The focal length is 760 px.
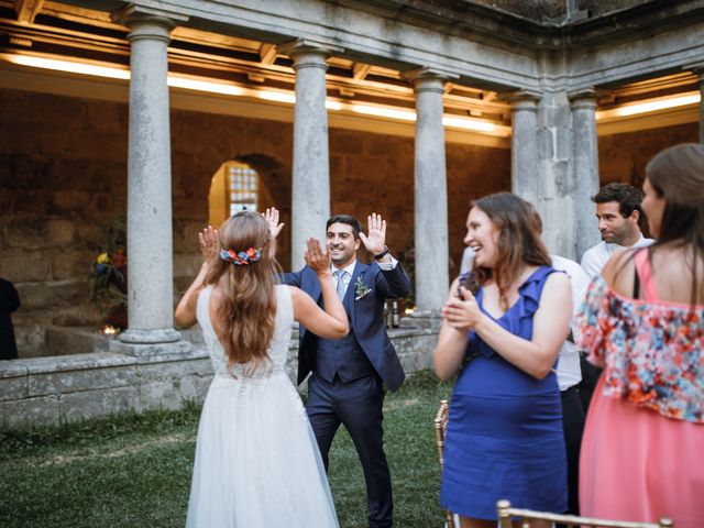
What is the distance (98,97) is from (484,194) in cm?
850

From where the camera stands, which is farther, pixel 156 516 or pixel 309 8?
pixel 309 8

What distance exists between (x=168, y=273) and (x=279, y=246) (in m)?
6.07

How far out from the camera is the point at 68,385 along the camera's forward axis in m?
7.13

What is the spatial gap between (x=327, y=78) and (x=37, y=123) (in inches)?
178

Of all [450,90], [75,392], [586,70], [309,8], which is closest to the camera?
[75,392]

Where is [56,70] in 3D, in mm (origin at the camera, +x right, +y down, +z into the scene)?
(-4148, -2711, 10609)

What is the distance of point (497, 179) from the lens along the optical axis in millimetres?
16875

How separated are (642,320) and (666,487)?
48 cm

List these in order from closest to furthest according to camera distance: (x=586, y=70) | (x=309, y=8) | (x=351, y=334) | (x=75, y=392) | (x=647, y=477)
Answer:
(x=647, y=477) → (x=351, y=334) → (x=75, y=392) → (x=309, y=8) → (x=586, y=70)

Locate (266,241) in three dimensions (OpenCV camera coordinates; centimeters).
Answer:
(-34, -9, 304)

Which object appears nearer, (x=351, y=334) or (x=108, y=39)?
(x=351, y=334)

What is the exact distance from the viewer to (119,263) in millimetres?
9570

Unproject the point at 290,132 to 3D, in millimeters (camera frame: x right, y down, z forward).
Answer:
(-1078, -2322, 13344)

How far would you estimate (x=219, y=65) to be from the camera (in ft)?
39.4

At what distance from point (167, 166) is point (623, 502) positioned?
6.44m

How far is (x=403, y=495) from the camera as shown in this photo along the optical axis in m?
5.09

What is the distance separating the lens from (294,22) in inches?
342

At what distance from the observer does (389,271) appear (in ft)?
13.8

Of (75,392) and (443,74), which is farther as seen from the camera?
(443,74)

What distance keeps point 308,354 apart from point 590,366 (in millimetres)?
1529

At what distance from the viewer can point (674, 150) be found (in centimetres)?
229

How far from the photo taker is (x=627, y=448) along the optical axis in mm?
2256
